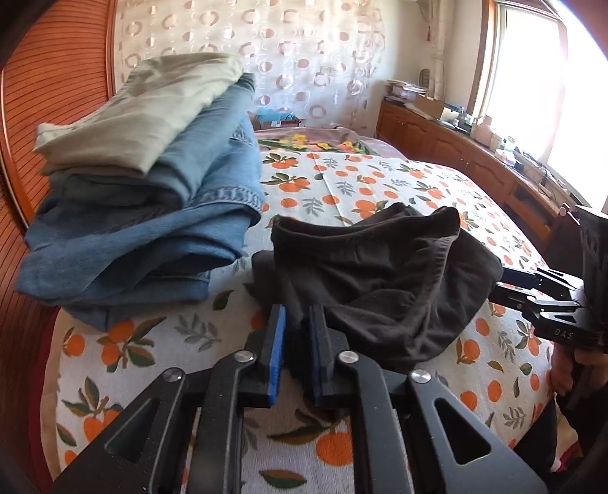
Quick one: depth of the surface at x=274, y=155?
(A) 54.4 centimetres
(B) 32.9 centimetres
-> (B)
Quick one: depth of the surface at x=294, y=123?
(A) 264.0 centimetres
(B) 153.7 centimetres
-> (B)
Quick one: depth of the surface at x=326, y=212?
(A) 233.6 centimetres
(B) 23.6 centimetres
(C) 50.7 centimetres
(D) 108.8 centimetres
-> (B)
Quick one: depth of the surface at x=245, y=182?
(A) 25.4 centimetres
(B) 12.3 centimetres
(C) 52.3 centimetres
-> (B)
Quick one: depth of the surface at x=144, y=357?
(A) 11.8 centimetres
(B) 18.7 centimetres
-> (A)
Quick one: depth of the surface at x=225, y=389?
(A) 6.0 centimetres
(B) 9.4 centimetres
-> (A)
